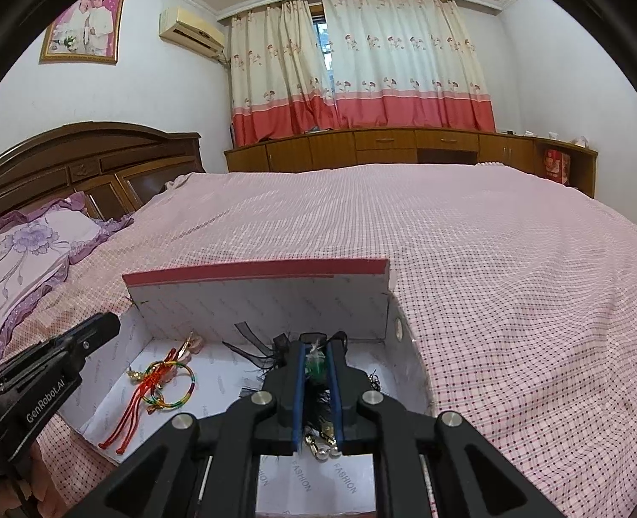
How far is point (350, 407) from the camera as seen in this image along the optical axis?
2.81 inches

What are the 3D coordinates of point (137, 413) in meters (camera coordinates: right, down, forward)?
(-0.151, 0.124, 0.148)

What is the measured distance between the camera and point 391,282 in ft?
0.95

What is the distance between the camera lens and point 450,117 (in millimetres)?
1968

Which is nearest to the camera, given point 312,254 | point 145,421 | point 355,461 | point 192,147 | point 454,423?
point 454,423

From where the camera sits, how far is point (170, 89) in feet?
4.36

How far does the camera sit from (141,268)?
18.27 inches

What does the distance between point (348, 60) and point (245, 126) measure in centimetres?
118.2

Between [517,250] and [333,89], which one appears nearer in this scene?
[517,250]

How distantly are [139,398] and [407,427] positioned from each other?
21.2 centimetres

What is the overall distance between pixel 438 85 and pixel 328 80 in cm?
105.5

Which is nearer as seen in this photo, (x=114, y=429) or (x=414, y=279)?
(x=114, y=429)

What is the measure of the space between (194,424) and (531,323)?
26.8 cm

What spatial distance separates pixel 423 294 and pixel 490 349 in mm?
101

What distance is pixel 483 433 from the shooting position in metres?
0.11

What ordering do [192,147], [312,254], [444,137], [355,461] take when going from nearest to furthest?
1. [355,461]
2. [312,254]
3. [192,147]
4. [444,137]

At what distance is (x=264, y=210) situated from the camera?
26.45 inches

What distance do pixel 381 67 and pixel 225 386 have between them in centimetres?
269.5

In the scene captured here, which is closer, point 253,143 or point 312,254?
point 312,254

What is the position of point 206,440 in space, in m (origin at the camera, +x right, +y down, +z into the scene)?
(-0.032, 0.051, 0.056)

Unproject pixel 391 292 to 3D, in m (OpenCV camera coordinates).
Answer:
(0.055, 0.025, 0.191)

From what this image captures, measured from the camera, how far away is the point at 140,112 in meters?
1.10

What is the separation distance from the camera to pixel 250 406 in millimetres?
69
